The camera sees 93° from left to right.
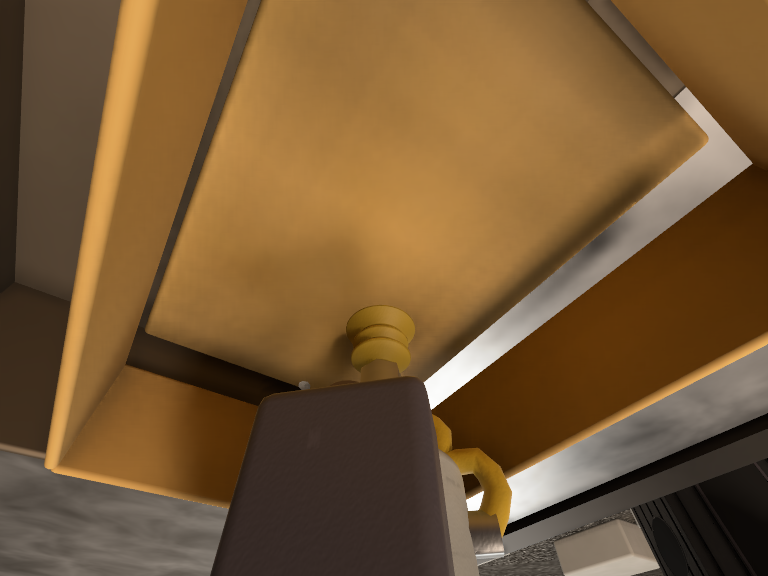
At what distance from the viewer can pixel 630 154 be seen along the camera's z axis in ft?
0.30

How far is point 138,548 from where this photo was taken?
31.7 cm

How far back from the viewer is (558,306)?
0.14 metres

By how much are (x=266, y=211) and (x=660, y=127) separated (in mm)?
102

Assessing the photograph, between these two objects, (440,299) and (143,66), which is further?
(440,299)

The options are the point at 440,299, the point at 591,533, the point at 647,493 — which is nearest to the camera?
the point at 440,299

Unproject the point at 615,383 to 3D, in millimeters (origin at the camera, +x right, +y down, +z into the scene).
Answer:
(54, 22, 85)

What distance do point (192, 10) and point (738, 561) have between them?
3.477ft

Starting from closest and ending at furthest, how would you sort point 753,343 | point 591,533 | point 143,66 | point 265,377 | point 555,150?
point 143,66 → point 753,343 → point 555,150 → point 265,377 → point 591,533

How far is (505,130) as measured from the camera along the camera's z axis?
89mm

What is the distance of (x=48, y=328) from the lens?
123mm

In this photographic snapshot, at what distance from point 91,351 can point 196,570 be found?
412mm

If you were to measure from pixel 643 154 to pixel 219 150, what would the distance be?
0.351 ft

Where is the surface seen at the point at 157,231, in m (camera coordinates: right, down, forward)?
(-0.048, -0.012, 0.077)

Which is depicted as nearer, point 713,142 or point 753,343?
point 753,343

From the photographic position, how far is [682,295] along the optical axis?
0.08 m

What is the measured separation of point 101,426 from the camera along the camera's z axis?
0.11 metres

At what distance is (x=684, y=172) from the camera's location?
10.9 cm

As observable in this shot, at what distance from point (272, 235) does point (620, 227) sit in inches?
4.38

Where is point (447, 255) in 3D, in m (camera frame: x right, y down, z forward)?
(0.019, -0.010, 0.112)

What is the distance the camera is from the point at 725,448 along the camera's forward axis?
204mm

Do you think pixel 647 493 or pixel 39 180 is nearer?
pixel 39 180

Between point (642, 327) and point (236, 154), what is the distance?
4.19 inches
